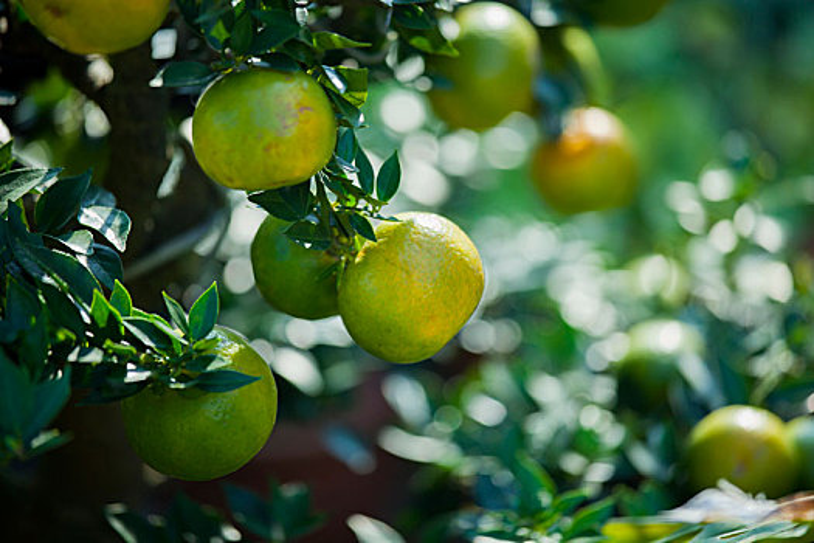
Tell me how far into the scene the green leaf near <47, 404> sits, measured from the camera.
0.481 m.

Is the citrus leaf near <183, 75> out past 0.4 m from the camera? Return a boolean.
True

Range to the yellow-green fruit near <205, 419>?
0.538 m.

In this picture, how far from the camera is the spot at pixel <14, 332>?
0.503 m.

